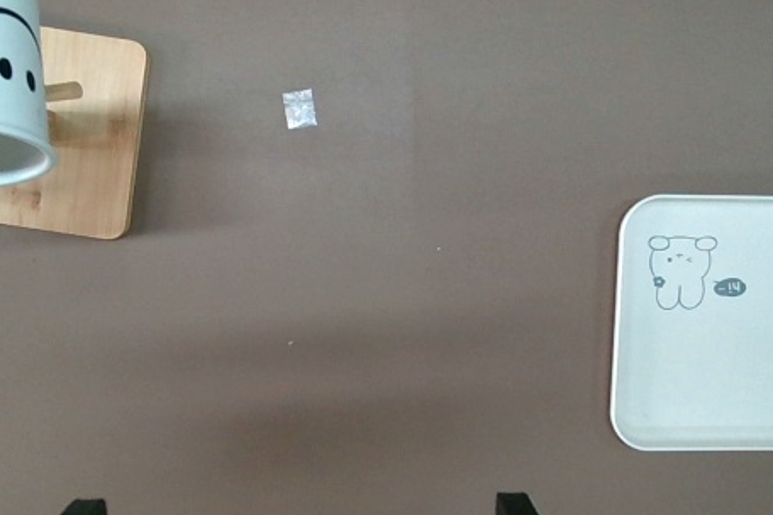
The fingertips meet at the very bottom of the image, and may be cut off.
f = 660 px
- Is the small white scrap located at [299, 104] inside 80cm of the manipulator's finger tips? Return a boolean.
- true
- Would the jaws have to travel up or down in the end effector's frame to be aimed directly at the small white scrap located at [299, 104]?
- up
